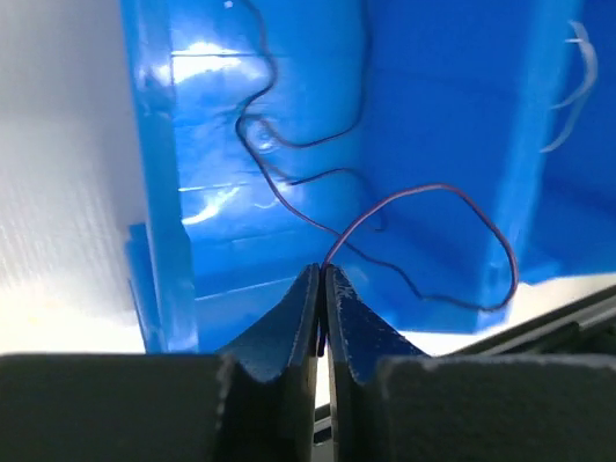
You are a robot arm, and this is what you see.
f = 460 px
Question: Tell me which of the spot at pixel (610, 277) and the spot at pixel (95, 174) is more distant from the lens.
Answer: The spot at pixel (610, 277)

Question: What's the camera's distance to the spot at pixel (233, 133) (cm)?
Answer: Around 23.9 centimeters

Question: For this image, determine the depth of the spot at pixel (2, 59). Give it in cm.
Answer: Around 18.8 centimeters

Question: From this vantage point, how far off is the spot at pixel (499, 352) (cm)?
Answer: Around 44.5 centimeters

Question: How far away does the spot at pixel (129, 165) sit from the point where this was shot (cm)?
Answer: Around 22.6 centimeters

